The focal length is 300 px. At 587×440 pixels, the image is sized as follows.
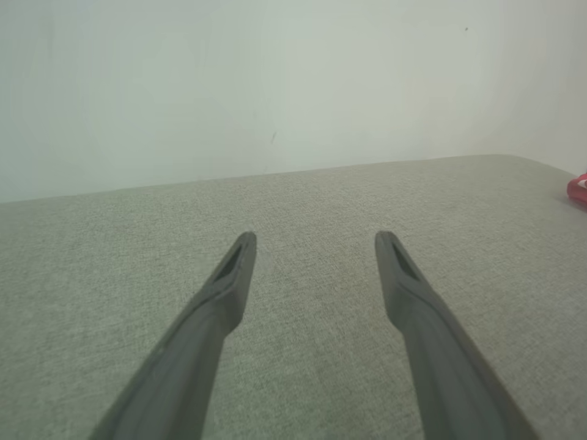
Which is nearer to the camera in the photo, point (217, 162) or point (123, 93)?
point (123, 93)

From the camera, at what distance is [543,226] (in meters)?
0.26

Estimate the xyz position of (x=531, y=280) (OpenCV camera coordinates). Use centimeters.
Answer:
(16.6, 4.2, 19.0)

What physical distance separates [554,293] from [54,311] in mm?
298

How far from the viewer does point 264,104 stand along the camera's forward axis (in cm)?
48.7

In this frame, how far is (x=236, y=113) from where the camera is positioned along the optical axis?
476mm

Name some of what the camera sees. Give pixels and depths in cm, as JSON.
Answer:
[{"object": "wall", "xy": [227, 79], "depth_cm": 44.9}]

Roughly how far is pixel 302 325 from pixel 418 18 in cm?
59.2

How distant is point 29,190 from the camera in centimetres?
41.7

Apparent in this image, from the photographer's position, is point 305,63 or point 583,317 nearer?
point 583,317

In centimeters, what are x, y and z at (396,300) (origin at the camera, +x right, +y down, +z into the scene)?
(3.0, 2.4, 8.4)

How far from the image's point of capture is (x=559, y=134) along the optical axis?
2.736 ft

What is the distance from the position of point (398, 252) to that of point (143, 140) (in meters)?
0.45

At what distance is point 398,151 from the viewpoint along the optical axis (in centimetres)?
63.9

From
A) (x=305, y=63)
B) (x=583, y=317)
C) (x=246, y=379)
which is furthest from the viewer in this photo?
(x=305, y=63)

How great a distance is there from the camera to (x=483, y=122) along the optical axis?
0.69 m

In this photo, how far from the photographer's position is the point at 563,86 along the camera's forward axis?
2.431ft

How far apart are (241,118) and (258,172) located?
97mm
